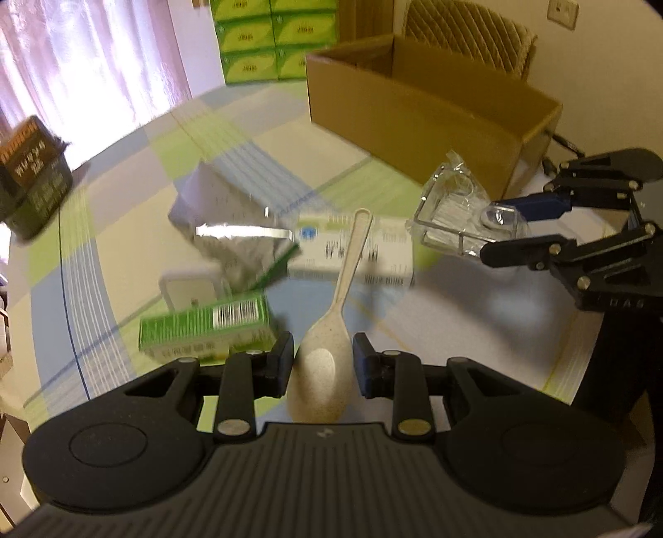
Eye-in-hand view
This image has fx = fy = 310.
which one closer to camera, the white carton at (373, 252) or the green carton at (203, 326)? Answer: The green carton, I think.
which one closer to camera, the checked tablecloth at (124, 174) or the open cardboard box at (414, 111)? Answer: The open cardboard box, I think.
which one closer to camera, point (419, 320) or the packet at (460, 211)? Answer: The packet at (460, 211), I think.
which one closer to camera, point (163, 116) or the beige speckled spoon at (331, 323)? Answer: The beige speckled spoon at (331, 323), I think.
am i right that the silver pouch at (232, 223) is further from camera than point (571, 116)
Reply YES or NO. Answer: NO
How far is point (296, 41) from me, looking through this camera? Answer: It's roughly 0.528 m from the lens.
